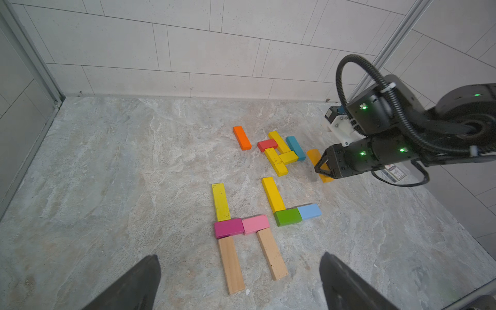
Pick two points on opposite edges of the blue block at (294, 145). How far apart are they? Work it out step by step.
True size ≈ 8.9 cm
Endpoints: (288, 136), (303, 160)
Apparent size = sqrt((303 - 288)^2 + (160 - 136)^2) = 28 px
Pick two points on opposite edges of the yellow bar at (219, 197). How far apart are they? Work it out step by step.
True size ≈ 8.2 cm
Endpoints: (217, 183), (224, 220)
Apparent size = sqrt((224 - 217)^2 + (220 - 183)^2) = 38 px
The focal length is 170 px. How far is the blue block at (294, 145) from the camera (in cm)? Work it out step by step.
Distance from the camera = focal length * true size / apparent size = 170 * 8.9 / 28 = 54.0 cm
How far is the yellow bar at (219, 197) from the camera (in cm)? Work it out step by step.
Distance from the camera = focal length * true size / apparent size = 170 * 8.2 / 38 = 36.7 cm
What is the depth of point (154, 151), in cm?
44.3
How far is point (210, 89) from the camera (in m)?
0.632
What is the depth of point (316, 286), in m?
0.332
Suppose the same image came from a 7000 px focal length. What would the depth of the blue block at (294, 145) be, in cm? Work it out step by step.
Distance from the camera = focal length * true size / apparent size = 7000 * 8.9 / 28 = 2225.0 cm
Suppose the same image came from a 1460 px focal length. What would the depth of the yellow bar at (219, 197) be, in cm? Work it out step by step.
Distance from the camera = focal length * true size / apparent size = 1460 * 8.2 / 38 = 315.1 cm
